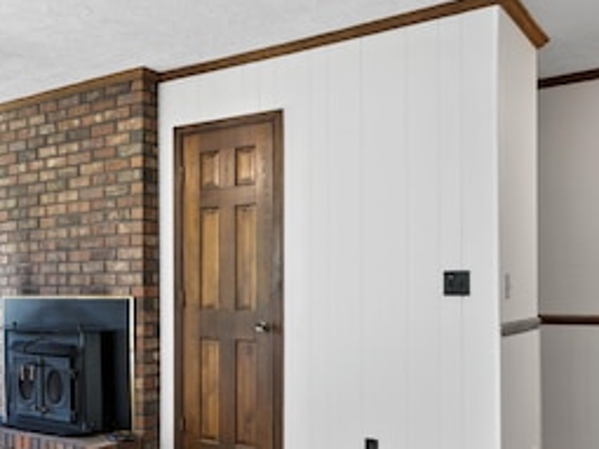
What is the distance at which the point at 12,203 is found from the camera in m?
4.94

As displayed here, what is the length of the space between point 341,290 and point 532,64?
149cm

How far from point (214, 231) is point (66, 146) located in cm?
122

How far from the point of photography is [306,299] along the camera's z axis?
397 cm

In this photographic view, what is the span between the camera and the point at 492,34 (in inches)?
142

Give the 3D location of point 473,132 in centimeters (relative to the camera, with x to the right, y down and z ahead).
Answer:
(74, -40, 363)

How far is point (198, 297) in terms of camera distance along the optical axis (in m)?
4.31

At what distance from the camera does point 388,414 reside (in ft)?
12.2

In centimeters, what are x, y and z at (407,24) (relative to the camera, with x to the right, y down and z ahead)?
(47, -92, 378)

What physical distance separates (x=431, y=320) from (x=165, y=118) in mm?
1942

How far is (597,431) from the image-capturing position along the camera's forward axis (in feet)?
16.0

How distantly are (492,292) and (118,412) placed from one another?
7.33 feet

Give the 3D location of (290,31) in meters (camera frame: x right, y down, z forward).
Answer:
(-0.07, -0.95, 3.91)

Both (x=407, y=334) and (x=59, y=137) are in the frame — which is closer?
(x=407, y=334)

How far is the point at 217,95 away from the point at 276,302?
122 centimetres

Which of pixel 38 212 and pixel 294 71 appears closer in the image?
pixel 294 71

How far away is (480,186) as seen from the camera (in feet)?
11.8

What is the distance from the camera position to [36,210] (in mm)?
4829

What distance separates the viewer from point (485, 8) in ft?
11.9

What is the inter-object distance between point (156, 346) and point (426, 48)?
86.2 inches
